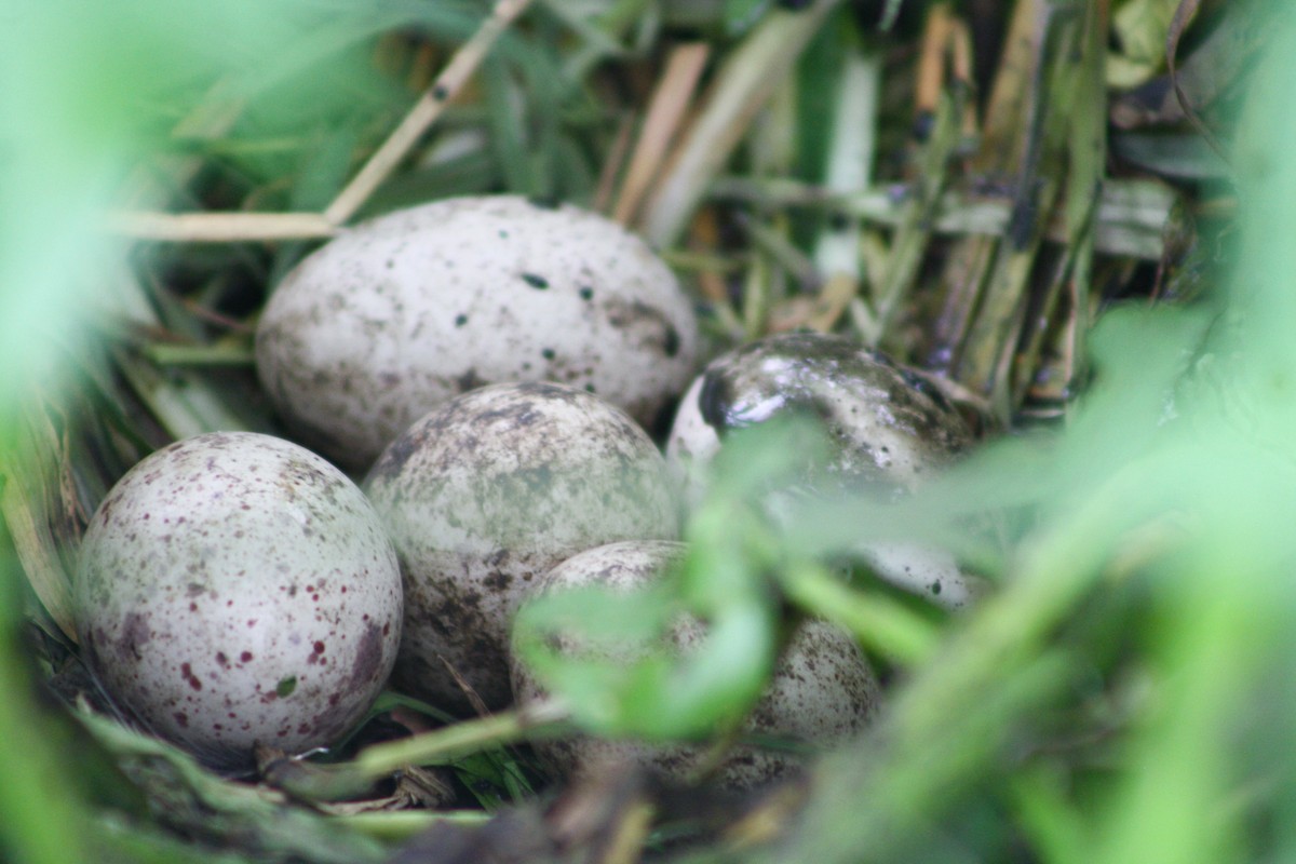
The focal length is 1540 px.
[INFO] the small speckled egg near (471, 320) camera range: 0.088 metres
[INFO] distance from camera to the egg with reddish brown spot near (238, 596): 0.071 metres
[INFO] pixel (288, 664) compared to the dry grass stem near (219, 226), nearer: Pixel (288, 664)
